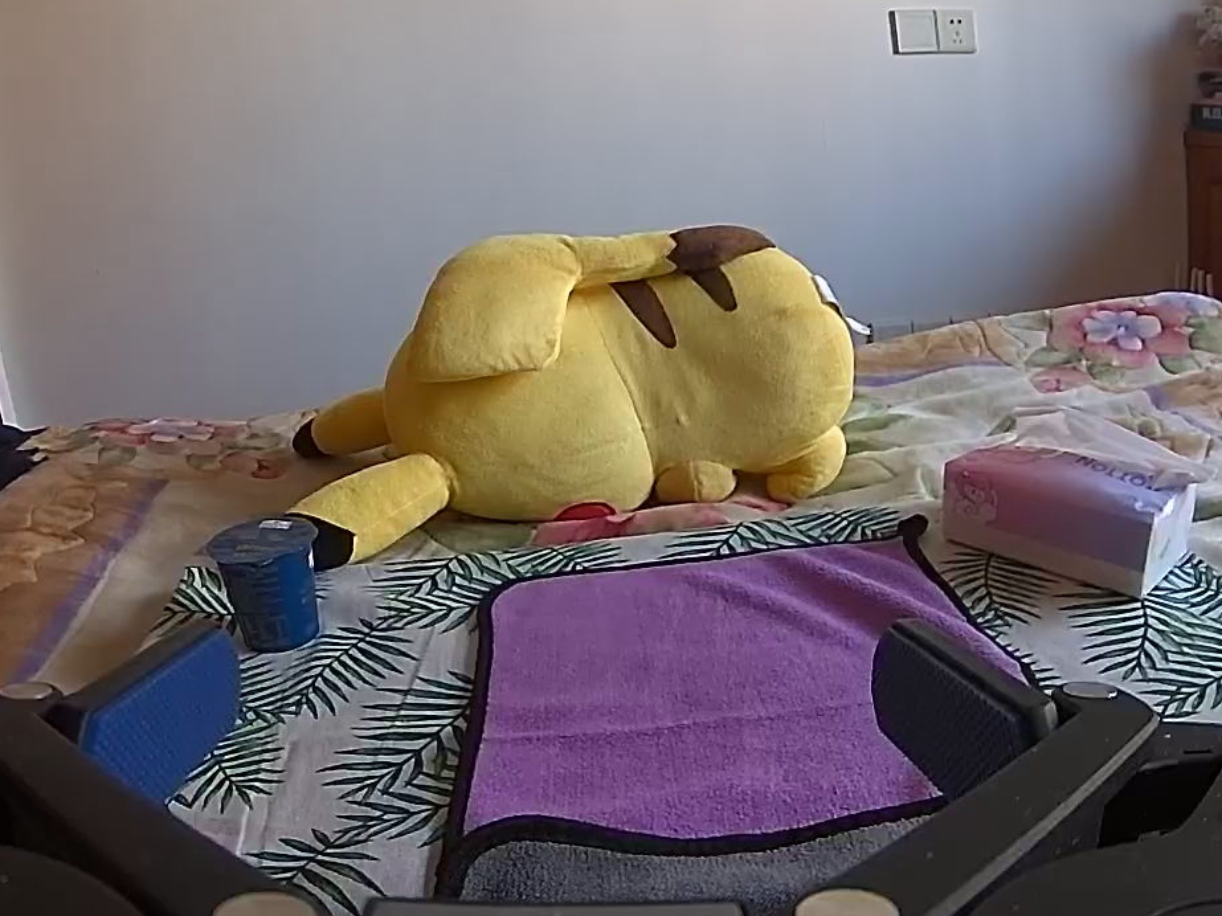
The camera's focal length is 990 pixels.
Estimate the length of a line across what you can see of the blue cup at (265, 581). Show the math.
Actual size ≈ 8.0 cm
Opposite edges: (265, 519), (265, 653)
Size in the image = 653 - 519 = 134 px
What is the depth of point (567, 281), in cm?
75.0
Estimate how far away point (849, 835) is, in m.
0.344
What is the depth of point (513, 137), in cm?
167.5
